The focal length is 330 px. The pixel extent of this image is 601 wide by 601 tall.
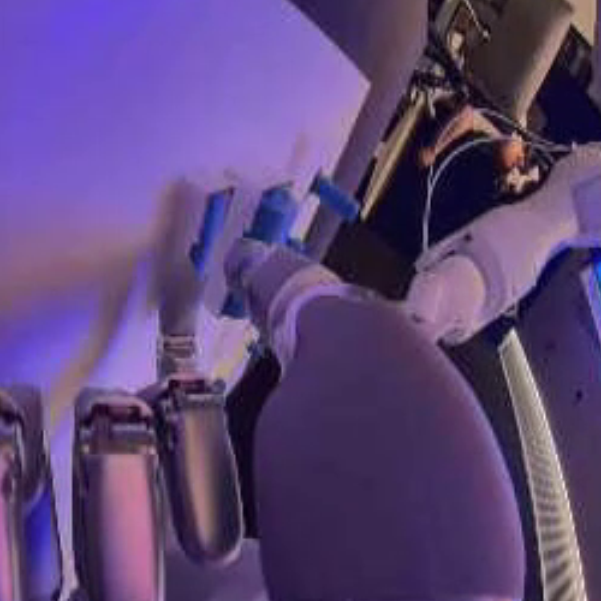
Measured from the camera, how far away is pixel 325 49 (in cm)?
18.2

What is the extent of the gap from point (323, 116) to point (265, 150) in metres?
0.086

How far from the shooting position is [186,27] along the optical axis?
0.272 ft

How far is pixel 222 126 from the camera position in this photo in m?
0.127

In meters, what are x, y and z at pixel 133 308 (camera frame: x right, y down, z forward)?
(-0.071, 0.002, 0.125)

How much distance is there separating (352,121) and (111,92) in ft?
0.975

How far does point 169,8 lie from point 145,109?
2.5 centimetres

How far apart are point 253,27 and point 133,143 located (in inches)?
2.50

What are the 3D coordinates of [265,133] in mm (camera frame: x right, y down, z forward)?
(-16, -71, 165)

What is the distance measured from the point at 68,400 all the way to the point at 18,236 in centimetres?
6.9

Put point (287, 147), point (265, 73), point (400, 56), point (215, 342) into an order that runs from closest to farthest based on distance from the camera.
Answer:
1. point (265, 73)
2. point (287, 147)
3. point (215, 342)
4. point (400, 56)

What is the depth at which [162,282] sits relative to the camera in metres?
0.139

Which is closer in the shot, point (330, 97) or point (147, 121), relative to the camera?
point (147, 121)

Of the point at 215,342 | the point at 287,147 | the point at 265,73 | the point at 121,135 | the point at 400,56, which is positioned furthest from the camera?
the point at 400,56

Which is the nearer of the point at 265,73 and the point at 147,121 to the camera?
the point at 147,121

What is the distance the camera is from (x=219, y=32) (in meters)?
0.097

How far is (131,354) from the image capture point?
0.139 meters

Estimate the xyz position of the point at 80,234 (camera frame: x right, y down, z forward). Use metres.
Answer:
(-0.064, -0.018, 0.081)

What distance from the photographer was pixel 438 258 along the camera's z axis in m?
0.465

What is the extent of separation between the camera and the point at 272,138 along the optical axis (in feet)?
0.579

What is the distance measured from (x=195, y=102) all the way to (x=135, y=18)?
39 millimetres

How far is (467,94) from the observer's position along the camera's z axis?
77.3 cm

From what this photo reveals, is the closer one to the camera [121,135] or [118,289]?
[121,135]
